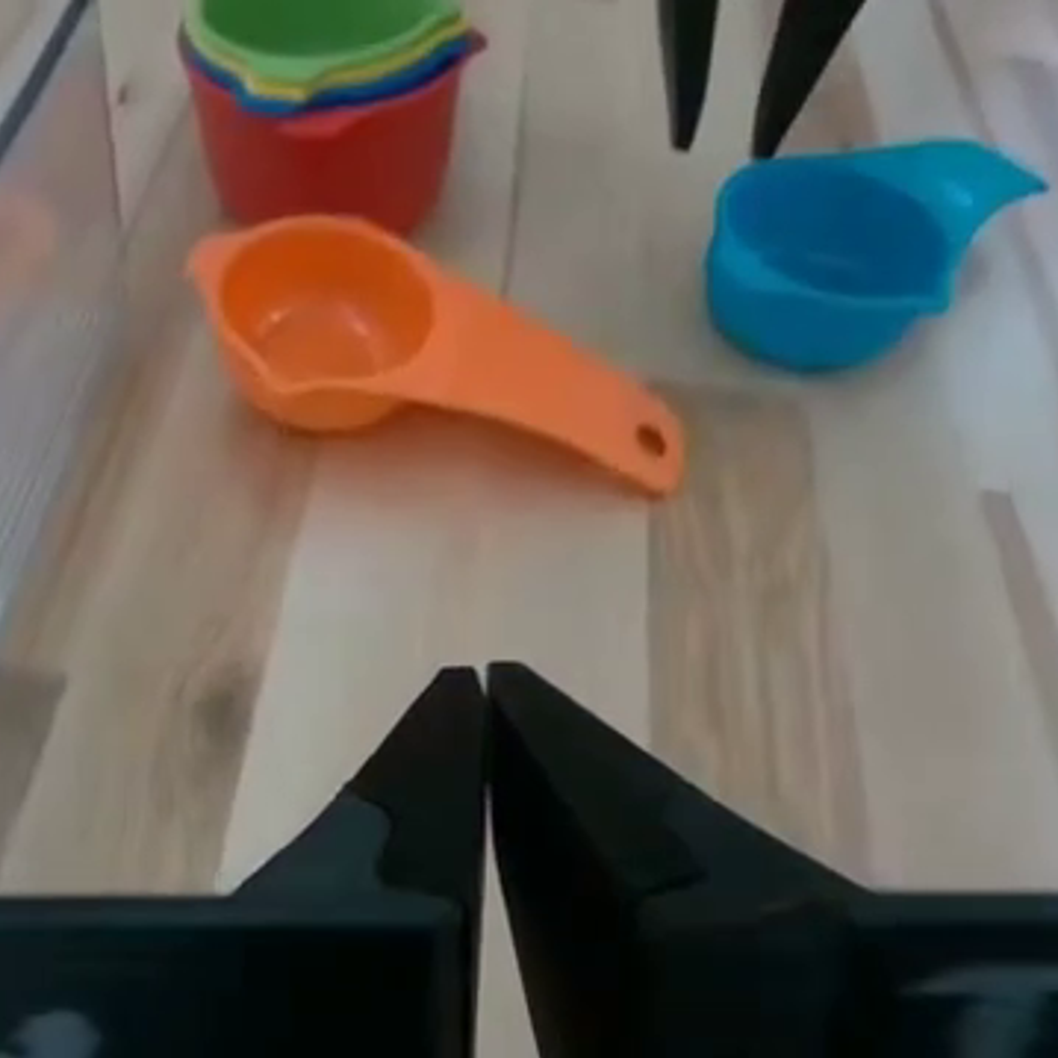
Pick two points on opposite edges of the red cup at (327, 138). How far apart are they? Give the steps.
Actual size ≈ 7.2 cm
Edges: (205, 143), (452, 133)
Size in pixels = √((452 - 205)² + (143 - 133)²) = 247 px
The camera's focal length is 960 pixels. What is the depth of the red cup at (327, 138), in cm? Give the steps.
Depth = focal length × actual size / size in pixels = 960 × 7.2 / 247 = 28.0 cm
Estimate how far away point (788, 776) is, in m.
0.204
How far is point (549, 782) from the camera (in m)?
0.077
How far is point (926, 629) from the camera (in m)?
0.226
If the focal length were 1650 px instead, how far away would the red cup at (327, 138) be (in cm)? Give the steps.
Depth = focal length × actual size / size in pixels = 1650 × 7.2 / 247 = 48.1 cm
